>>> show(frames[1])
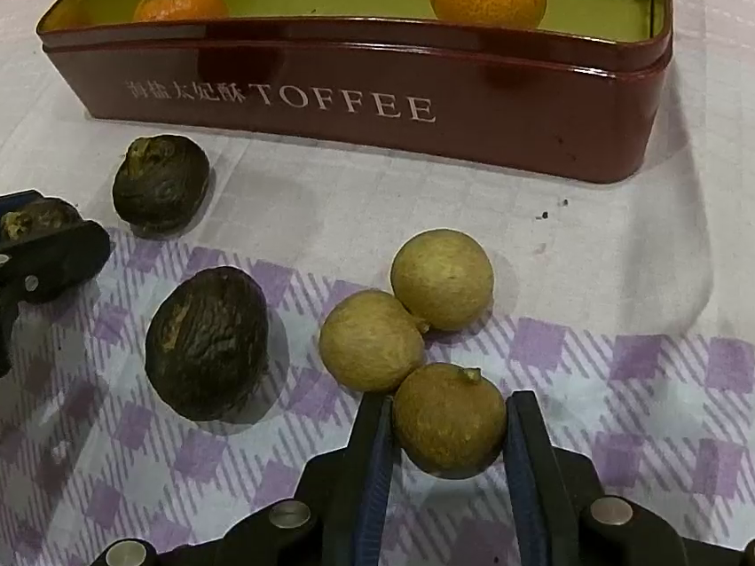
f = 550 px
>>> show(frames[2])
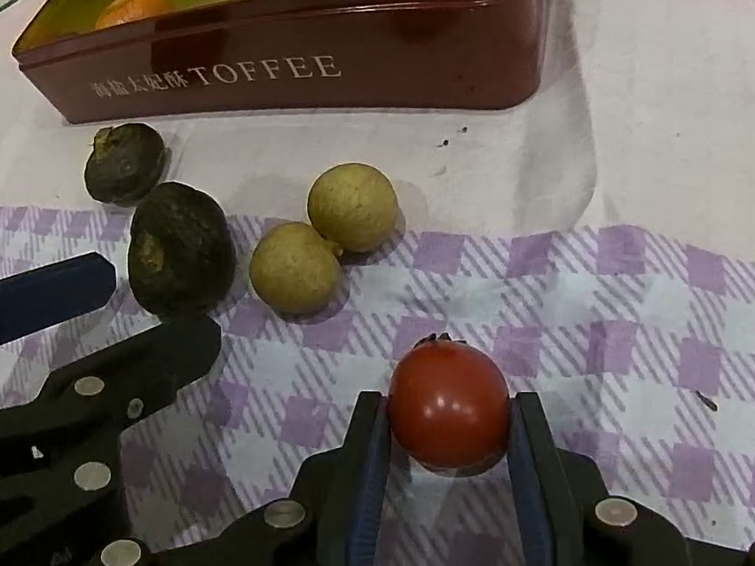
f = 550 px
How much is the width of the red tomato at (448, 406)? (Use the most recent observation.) 0.026 metres
